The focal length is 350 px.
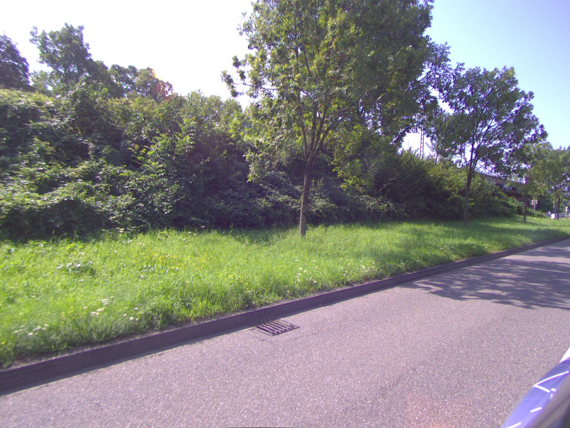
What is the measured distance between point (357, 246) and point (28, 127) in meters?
11.6

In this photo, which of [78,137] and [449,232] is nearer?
[78,137]

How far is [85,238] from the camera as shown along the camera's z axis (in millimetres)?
8308

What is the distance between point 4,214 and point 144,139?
6.67 meters

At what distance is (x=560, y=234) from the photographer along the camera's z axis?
66.9 feet

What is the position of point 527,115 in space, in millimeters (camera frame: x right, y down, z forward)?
(13023, -5124, 19928)

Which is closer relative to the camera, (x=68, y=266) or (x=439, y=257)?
(x=68, y=266)

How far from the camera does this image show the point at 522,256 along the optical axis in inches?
482

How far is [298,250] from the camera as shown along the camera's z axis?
9781mm

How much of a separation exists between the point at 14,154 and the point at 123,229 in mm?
5088

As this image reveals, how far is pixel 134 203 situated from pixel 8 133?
5334 mm

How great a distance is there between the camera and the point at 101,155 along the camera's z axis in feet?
39.7

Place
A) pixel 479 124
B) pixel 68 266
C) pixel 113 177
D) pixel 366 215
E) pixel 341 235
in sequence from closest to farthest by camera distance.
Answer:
pixel 68 266, pixel 113 177, pixel 341 235, pixel 366 215, pixel 479 124

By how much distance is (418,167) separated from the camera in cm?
2508

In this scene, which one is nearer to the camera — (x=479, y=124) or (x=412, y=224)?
(x=412, y=224)

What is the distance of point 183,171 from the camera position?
1269 cm

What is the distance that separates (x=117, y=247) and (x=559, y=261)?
12.2 metres

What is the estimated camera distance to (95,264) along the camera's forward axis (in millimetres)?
6388

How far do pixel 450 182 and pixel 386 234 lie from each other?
51.9 ft

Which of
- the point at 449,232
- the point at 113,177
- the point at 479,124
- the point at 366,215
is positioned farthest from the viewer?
the point at 479,124

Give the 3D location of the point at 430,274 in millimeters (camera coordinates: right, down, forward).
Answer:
(3368, 1345, 8516)

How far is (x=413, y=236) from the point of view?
13.3 metres

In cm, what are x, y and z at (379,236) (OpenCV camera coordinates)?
(362, 83, 1386)
